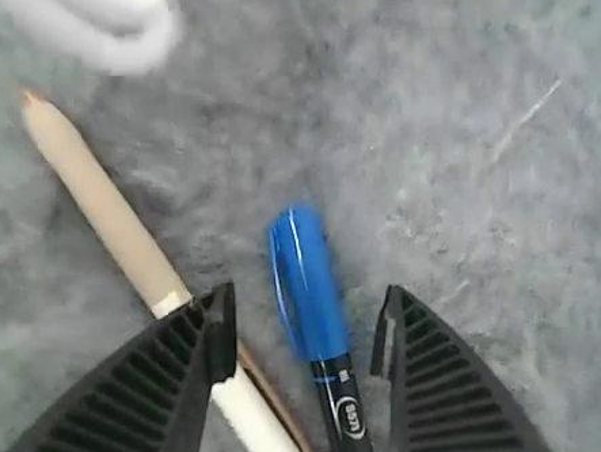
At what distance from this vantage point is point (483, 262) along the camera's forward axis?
0.566 feet

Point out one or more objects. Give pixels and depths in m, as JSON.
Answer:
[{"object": "beige pencil", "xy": [107, 213], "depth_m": 0.161}, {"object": "blue marker", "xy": [307, 274], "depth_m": 0.159}]

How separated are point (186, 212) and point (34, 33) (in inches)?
2.62

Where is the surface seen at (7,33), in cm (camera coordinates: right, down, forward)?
(-8.2, -5.4, 16.9)

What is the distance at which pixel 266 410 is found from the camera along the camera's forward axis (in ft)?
0.529

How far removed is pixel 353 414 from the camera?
160mm

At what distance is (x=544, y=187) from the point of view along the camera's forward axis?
0.576ft

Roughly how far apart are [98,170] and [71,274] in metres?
0.029

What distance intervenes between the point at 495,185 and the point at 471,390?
0.285 feet

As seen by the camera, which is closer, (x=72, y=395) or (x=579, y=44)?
(x=72, y=395)

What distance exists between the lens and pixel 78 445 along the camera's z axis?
3.46 inches

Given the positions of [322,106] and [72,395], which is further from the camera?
[322,106]

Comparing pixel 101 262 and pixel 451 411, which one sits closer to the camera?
pixel 451 411

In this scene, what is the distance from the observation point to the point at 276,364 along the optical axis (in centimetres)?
16.6

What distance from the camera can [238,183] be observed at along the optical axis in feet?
0.555

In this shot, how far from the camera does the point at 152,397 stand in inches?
3.98

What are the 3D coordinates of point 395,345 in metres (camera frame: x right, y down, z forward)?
(0.018, 0.023, 0.117)
